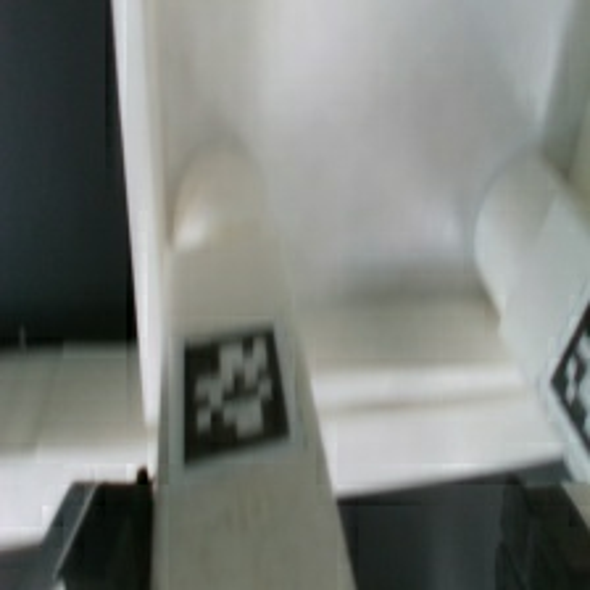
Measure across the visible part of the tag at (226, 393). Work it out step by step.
Actual span ~ 2.0 cm
Edges: (183, 400), (279, 386)
Apparent span = sqrt((279 - 183)**2 + (400 - 386)**2) = 97 px
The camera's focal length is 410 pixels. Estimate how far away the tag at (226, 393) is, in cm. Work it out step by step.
Depth = focal length * actual span / apparent span = 410 * 2.0 / 97 = 8.5 cm
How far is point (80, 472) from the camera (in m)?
0.136
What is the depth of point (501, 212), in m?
0.160
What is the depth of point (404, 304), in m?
0.174
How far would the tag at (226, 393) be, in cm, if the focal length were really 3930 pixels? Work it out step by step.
Depth = focal length * actual span / apparent span = 3930 * 2.0 / 97 = 81.0 cm
